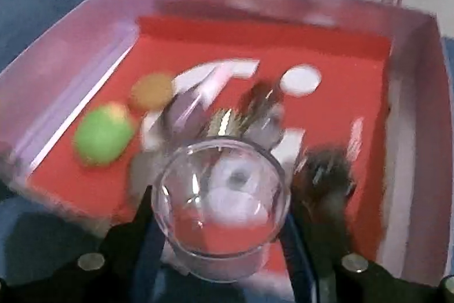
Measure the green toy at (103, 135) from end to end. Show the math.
Real span: about 4.0 cm
Edge pixels: (91, 111), (116, 160)
Apparent span = sqrt((116 - 91)^2 + (160 - 111)^2) = 55 px
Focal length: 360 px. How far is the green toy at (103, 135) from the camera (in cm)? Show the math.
Depth = focal length * real span / apparent span = 360 * 4.0 / 55 = 26.2 cm
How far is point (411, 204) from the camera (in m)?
0.21
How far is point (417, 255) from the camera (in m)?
0.16
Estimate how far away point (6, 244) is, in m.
0.21
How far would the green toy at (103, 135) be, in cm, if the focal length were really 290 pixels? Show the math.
Depth = focal length * real span / apparent span = 290 * 4.0 / 55 = 21.1 cm
